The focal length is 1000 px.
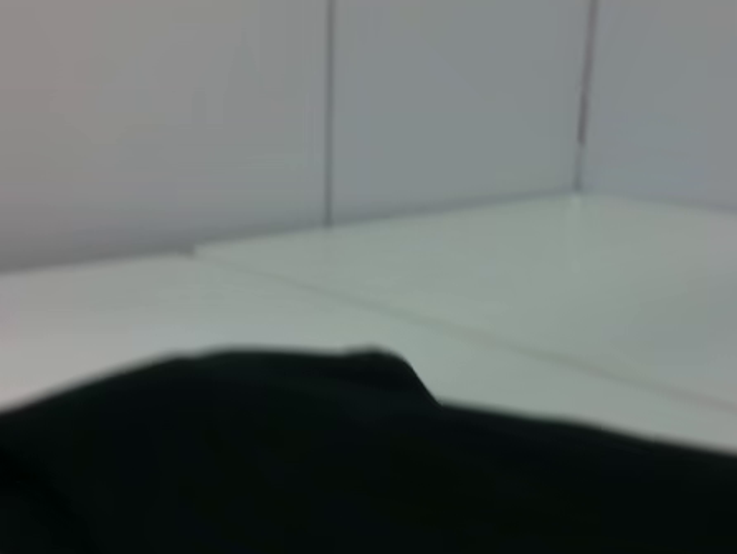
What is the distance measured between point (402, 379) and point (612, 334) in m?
0.22

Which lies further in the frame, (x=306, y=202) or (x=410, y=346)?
(x=306, y=202)

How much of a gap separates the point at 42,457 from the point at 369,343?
0.817 feet

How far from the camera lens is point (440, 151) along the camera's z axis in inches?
43.74

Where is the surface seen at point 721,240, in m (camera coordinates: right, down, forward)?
(0.340, -0.035, 0.961)

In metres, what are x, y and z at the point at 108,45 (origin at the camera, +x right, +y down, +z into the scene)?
(-0.218, -0.194, 0.858)

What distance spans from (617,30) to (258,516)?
0.98 meters

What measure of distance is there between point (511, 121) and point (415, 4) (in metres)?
0.20

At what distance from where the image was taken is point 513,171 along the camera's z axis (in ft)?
3.90

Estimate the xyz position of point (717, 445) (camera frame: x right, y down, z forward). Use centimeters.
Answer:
(15.8, 7.6, 45.0)

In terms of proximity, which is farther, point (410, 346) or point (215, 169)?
point (215, 169)

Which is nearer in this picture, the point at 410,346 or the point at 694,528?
the point at 694,528

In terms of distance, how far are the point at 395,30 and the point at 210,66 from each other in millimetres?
217

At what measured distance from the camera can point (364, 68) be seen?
1023 millimetres

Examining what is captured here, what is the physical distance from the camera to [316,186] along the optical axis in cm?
101.7

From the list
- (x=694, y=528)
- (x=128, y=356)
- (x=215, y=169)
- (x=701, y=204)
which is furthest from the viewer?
(x=701, y=204)

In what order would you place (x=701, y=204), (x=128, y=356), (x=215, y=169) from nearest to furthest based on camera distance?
(x=128, y=356), (x=215, y=169), (x=701, y=204)

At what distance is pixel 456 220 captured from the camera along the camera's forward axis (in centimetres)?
105.9

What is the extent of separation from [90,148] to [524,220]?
45.2 cm

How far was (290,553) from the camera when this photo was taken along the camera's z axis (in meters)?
0.34

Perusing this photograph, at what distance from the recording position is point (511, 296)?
729 millimetres

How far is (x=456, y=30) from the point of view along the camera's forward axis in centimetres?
108.6

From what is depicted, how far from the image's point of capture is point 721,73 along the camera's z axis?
1.11m
